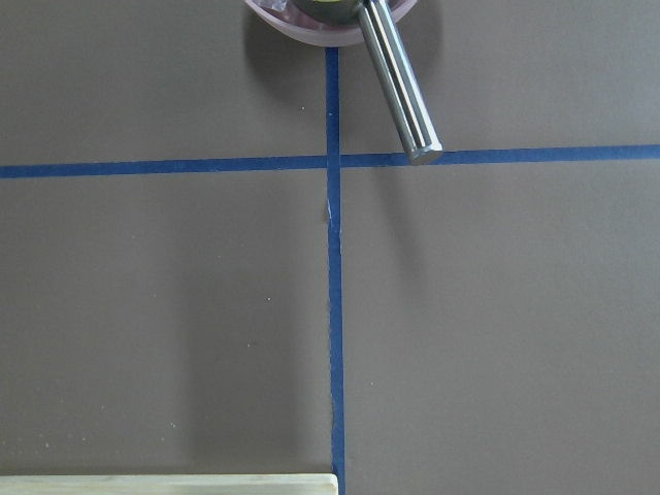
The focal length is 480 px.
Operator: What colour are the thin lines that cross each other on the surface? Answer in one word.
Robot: Blue
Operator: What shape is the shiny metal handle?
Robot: A long, straight rod
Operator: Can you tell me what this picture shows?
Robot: A grey surface marked with crossing blue lines, with a pink bowl and a metal-handled utensil at the top and the edge of a pale, flat object at the bottom left.
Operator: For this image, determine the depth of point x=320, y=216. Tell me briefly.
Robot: About 14.7 inches.
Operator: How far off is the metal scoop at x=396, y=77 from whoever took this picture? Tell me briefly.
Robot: Close to 10.2 inches.
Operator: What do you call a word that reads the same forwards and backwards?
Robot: A palindrome
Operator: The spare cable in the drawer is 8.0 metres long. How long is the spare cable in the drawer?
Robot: 8.0 metres
